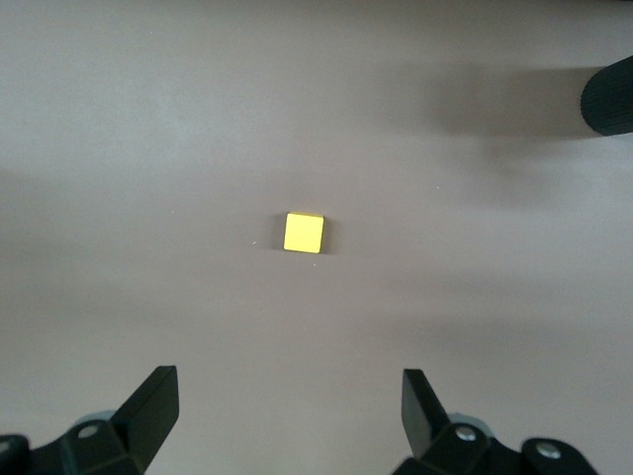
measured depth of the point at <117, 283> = 23 inches.
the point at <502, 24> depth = 21 inches.
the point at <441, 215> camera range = 22 inches.
